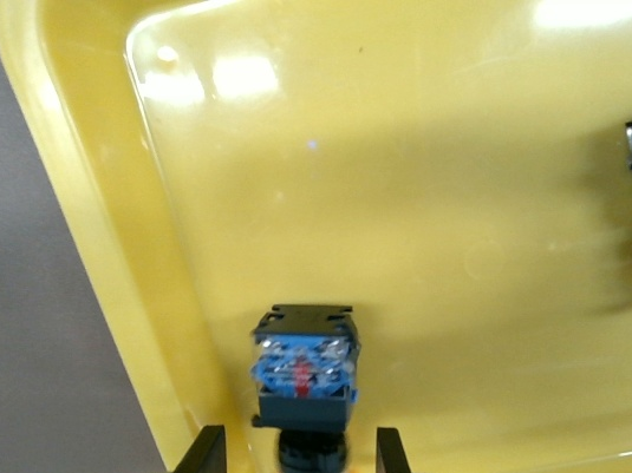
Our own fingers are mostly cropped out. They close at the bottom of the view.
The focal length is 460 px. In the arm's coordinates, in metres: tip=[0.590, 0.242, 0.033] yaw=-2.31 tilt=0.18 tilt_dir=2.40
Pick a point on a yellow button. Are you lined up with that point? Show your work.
Yellow button: at (305, 391)
Going straight down, the gripper lands at: (304, 438)
Error right in the image ≈ 0.002 m
Error up in the image ≈ 0.020 m
Image right, in the arm's axes = (cos(yaw), sin(yaw)) = (cos(-2.31), sin(-2.31)) = (-0.674, -0.739)
Image up, in the arm's axes = (-sin(yaw), cos(yaw)) = (0.739, -0.674)
Move = error right × image right + error up × image up = 0.002 × (-0.674, -0.739) + 0.020 × (0.739, -0.674) = (0.013, -0.015) m
Target = tip + move = (0.590, 0.242) + (0.013, -0.015) = (0.603, 0.227) m
Distance to move = √(0.013² + (-0.015)²) = 0.01985 m
Lined up (within 0.02 m)? 0.01985 < 0.02, so yes
